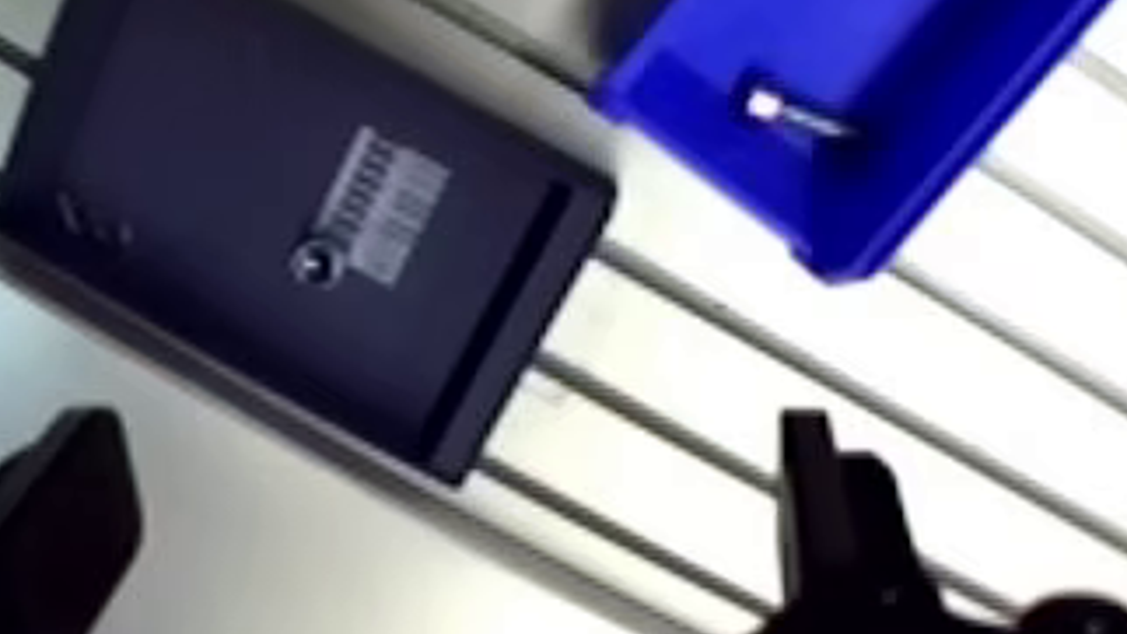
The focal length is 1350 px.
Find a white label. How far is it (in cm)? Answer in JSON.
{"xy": [386, 190], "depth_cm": 47.5}
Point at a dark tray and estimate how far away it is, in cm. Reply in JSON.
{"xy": [253, 183], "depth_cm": 47.6}
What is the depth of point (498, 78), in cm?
46.8
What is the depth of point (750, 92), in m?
0.46
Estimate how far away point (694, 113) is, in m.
0.45
